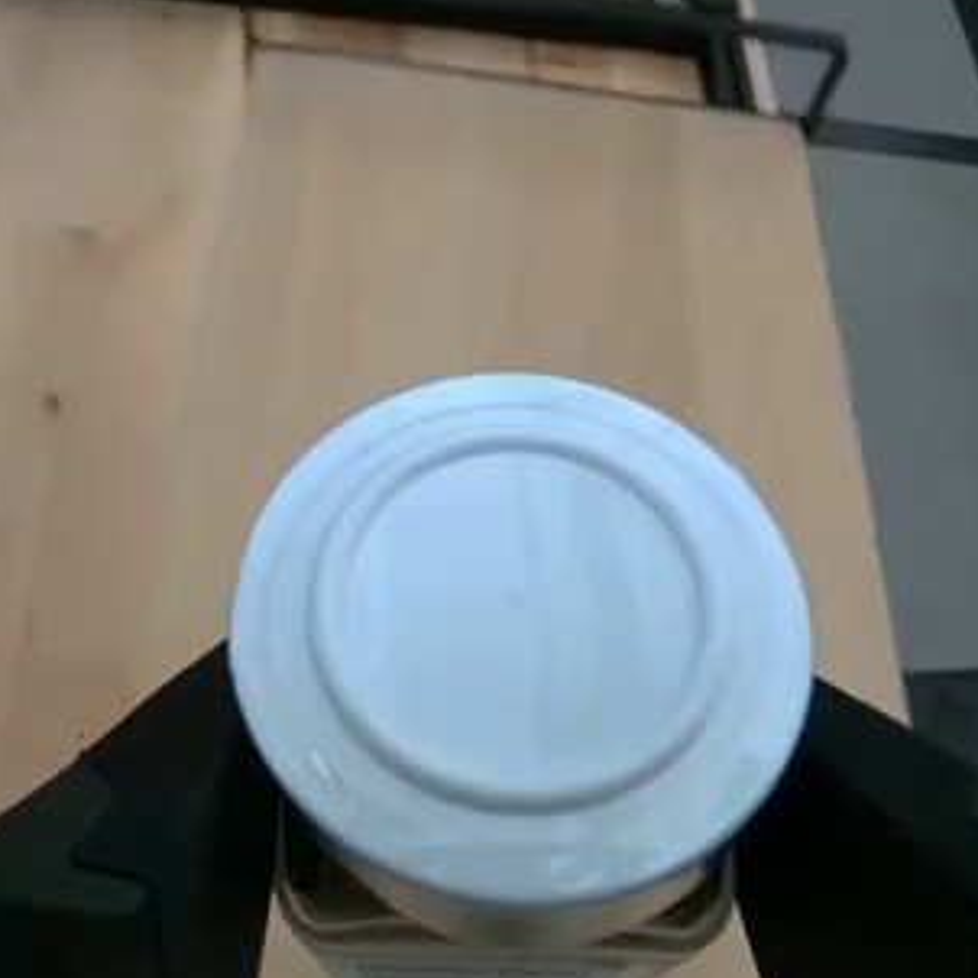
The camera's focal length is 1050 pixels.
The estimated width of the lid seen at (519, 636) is 4.4 cm.
